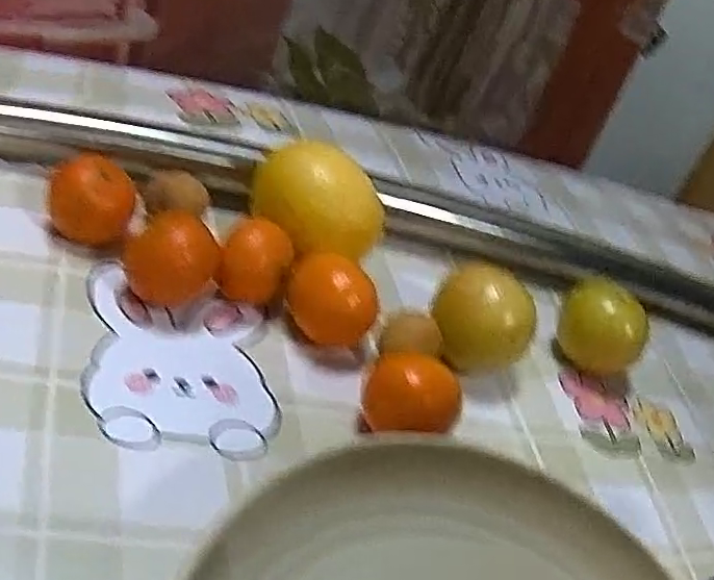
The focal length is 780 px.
Prompt: Camera distance of the point at (x=49, y=526)?
a. 19.9 cm
b. 35.8 cm
Response: a

Prompt: Next: depth of the point at (x=538, y=347) minus depth of the point at (x=123, y=192).
a. 12.8 cm
b. 7.4 cm
Response: b

Prompt: What depth does the camera see the point at (x=578, y=506) at?
a. 9.4 cm
b. 25.2 cm
c. 15.4 cm
Response: b

Prompt: Camera-wise, the point at (x=695, y=485) or the point at (x=157, y=82), which is closer?
a. the point at (x=157, y=82)
b. the point at (x=695, y=485)
Response: b

Prompt: I want to know how far the point at (x=578, y=506) is from the point at (x=695, y=485).
a. 18.5 cm
b. 11.8 cm
Response: b

Prompt: Quick check: how far is the point at (x=538, y=347) from the point at (x=49, y=526)?
a. 24.7 cm
b. 6.4 cm
c. 12.5 cm
d. 3.2 cm
Response: a

